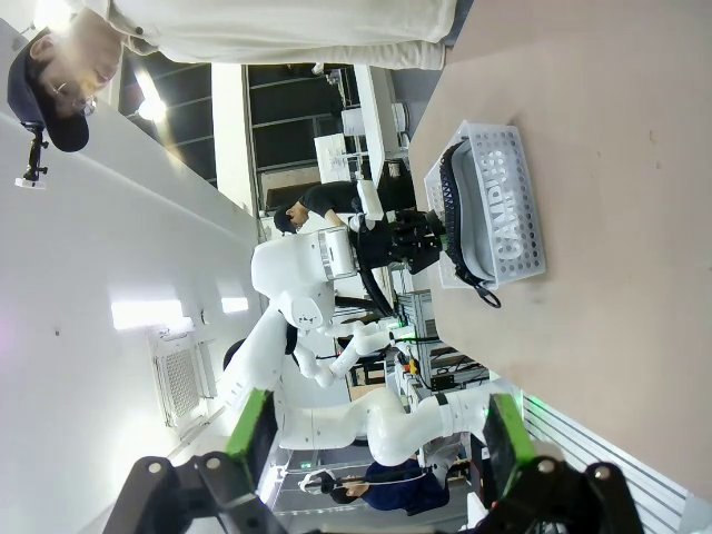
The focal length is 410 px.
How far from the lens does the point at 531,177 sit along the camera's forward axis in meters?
0.503

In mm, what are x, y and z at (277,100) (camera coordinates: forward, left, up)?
(5443, 1050, 2596)

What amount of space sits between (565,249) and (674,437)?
0.265 meters

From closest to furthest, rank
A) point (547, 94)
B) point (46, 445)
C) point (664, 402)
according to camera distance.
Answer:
point (664, 402) < point (547, 94) < point (46, 445)

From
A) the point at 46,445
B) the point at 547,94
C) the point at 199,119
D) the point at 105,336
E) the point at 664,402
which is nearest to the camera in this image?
the point at 664,402

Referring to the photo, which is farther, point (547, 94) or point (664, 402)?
point (547, 94)

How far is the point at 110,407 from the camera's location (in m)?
2.578

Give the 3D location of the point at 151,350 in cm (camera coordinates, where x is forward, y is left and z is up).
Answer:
(325.5, 174.6, -62.8)

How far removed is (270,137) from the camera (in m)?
5.640

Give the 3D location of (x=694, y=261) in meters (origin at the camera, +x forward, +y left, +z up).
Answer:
(0.234, -0.269, 0.014)

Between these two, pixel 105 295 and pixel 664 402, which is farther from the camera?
pixel 105 295

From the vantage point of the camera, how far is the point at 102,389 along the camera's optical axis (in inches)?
100.06

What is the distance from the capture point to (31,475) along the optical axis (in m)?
1.620

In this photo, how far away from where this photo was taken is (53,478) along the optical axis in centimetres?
179.7

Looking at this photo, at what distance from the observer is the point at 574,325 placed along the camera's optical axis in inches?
18.18

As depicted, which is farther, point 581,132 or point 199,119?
point 199,119

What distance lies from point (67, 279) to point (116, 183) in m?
1.080

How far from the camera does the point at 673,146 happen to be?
8.97 inches

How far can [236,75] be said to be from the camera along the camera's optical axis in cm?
505.0

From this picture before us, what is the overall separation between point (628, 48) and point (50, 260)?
2993 millimetres

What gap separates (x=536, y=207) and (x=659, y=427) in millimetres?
324

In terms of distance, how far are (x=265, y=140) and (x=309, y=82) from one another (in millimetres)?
1072

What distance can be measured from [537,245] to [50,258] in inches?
112.15
